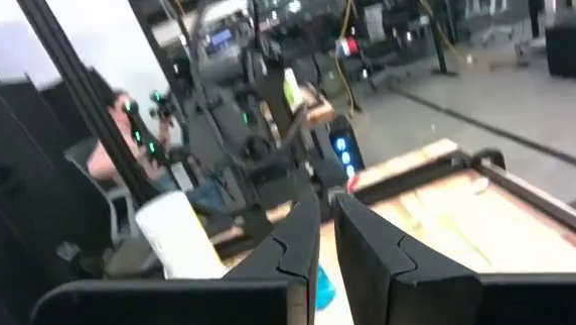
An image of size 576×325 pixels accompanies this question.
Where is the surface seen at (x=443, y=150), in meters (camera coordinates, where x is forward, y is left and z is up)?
(0.849, -0.410, 0.031)

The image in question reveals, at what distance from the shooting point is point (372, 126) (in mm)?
3403

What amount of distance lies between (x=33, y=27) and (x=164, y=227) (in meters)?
0.437

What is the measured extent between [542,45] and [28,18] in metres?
4.408

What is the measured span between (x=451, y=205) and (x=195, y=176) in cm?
155.4

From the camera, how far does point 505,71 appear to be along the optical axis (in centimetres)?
340.6

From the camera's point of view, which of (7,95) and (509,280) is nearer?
(509,280)

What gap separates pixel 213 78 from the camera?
0.383 m

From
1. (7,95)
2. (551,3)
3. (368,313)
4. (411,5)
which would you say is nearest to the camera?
(368,313)

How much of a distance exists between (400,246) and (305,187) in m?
0.299

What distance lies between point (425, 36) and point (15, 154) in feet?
15.343

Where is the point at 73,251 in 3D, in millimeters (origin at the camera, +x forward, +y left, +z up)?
(780, 501, -208)

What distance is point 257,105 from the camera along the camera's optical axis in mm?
385

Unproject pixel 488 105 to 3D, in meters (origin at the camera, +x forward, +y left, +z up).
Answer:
(2.816, -1.776, 0.503)

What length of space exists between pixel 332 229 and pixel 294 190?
42.3 centimetres

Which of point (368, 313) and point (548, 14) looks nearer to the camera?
point (368, 313)

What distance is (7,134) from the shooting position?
8.883 ft

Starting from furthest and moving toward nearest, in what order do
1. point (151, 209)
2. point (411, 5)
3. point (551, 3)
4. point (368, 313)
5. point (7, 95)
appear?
1. point (411, 5)
2. point (551, 3)
3. point (7, 95)
4. point (151, 209)
5. point (368, 313)

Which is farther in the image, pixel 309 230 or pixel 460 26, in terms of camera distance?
pixel 460 26

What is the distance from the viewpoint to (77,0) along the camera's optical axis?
11.288 feet

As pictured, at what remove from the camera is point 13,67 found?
3.128 metres

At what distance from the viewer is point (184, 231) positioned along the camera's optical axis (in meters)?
0.661

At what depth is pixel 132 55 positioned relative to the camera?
3604 mm
